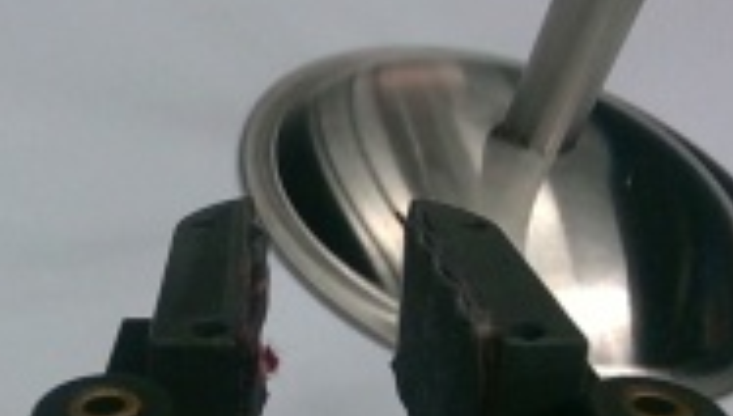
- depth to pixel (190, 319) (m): 0.079
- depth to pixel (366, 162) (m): 0.232
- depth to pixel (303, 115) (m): 0.244
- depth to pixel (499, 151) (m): 0.225
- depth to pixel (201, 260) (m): 0.091
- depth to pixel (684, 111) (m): 0.303
